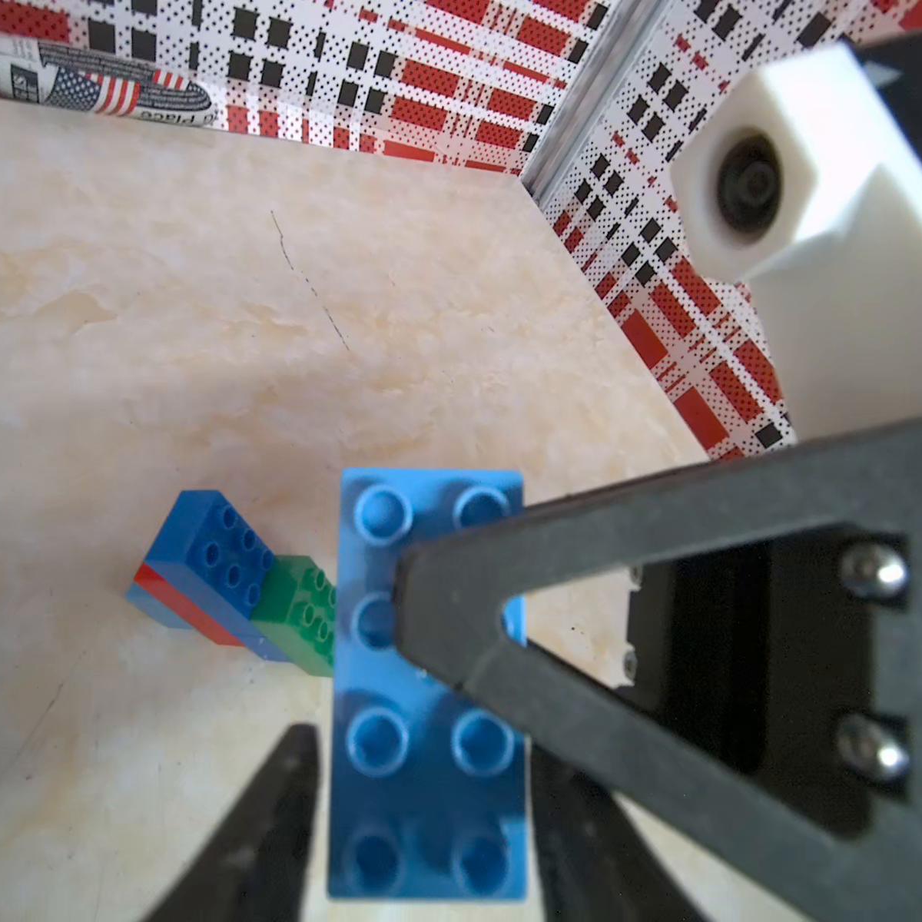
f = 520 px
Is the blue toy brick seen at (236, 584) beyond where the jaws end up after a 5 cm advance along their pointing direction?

yes

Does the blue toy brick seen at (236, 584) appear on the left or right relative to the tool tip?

left

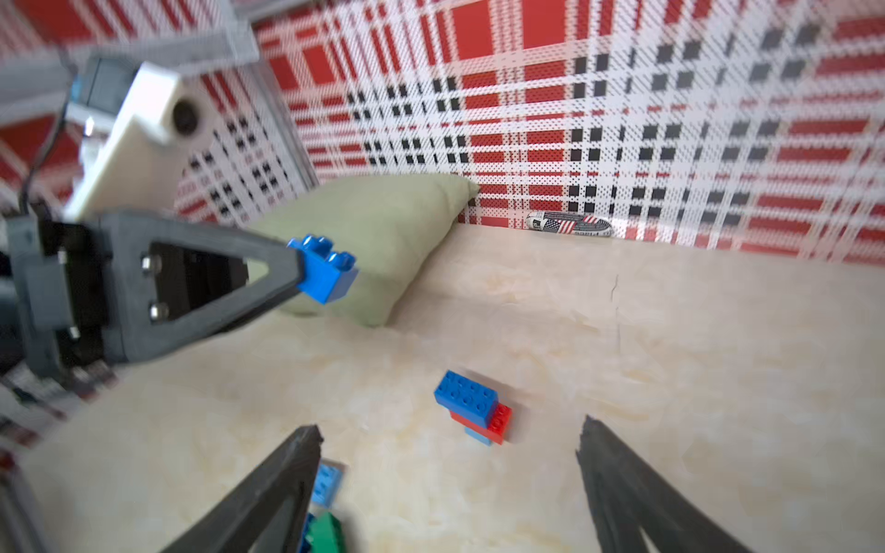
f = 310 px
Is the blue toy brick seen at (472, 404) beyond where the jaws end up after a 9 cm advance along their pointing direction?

yes

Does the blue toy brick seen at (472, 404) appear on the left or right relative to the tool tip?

right

